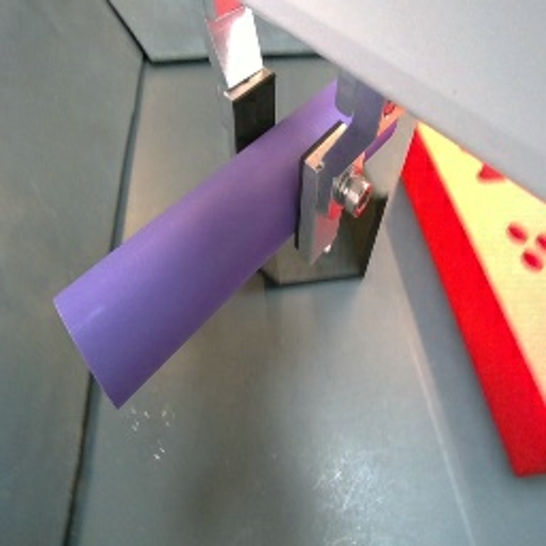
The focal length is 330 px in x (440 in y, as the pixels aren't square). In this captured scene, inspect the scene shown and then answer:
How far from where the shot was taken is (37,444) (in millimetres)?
203

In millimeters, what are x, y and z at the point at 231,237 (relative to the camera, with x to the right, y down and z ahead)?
(-12, -9, 109)

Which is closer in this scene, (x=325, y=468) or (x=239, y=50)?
(x=239, y=50)

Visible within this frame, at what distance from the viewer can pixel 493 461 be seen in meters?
0.226

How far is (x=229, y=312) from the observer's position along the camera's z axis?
0.278 metres

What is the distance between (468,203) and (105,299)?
27.6cm

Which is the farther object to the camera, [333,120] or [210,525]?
[210,525]

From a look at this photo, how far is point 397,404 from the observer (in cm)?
24.3

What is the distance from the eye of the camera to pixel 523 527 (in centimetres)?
20.8

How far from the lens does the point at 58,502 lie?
20.1 centimetres

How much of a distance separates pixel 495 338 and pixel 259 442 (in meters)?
0.175

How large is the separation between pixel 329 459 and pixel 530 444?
0.411ft

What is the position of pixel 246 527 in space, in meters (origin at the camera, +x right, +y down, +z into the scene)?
(-0.013, 0.120, 0.207)

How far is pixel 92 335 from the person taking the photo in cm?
8.9

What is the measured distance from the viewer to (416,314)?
10.93 inches

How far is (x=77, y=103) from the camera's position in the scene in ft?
1.092

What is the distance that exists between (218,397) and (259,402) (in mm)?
30

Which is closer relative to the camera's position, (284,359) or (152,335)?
(152,335)

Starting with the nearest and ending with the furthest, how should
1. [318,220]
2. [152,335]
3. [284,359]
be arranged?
[152,335]
[318,220]
[284,359]

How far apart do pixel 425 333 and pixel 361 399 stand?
73 mm

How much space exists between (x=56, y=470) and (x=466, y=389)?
28.6 centimetres

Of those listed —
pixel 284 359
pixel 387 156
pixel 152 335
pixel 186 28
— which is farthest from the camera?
pixel 186 28

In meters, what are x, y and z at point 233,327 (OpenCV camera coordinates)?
(-0.027, 0.033, 0.272)
